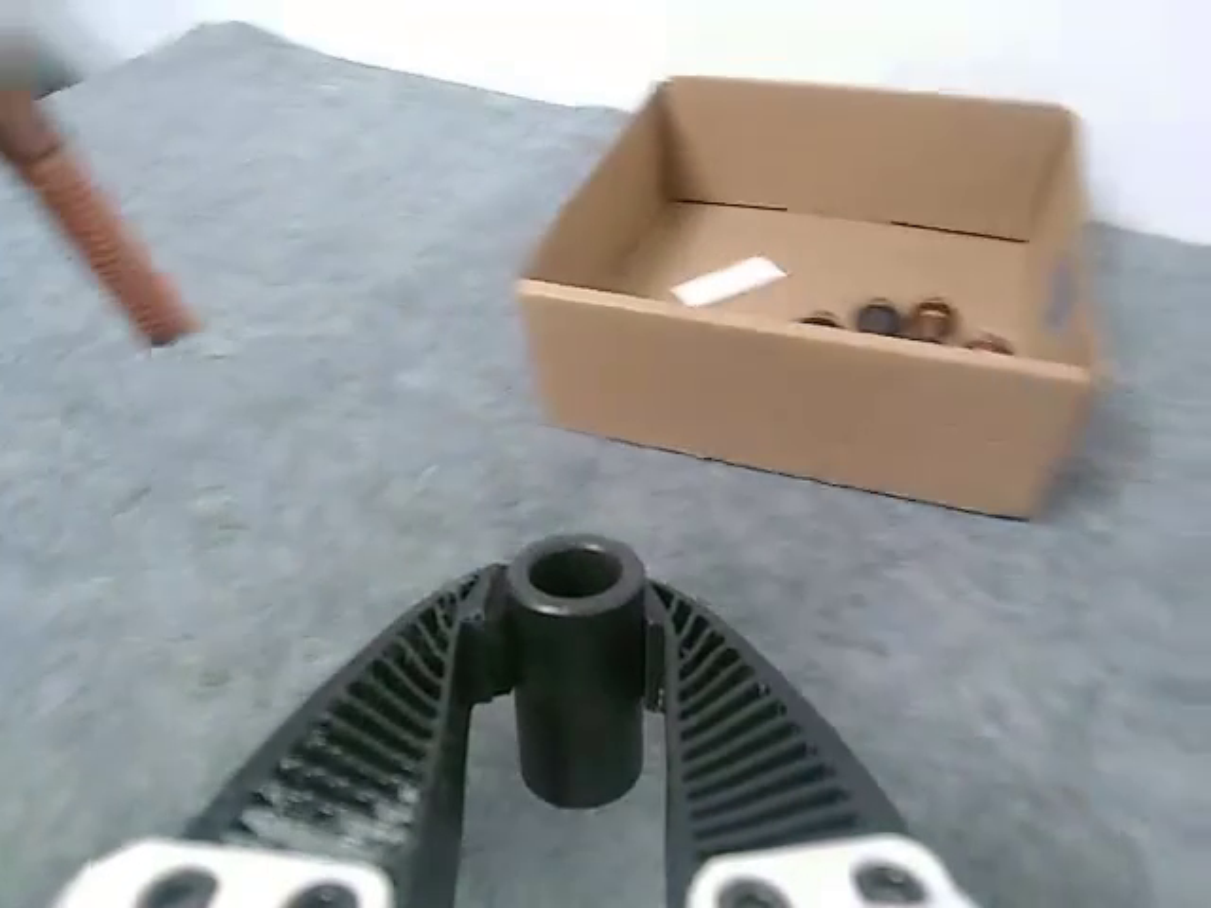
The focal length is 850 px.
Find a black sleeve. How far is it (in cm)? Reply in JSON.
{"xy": [578, 683], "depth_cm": 12.3}
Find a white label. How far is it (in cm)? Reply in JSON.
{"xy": [729, 282], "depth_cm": 40.7}
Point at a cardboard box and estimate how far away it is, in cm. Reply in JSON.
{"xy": [795, 405], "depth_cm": 29.6}
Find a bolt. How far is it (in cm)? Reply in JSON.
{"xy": [86, 212], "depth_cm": 11.5}
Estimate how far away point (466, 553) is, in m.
0.304
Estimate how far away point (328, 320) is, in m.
0.406
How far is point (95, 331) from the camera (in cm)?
40.8
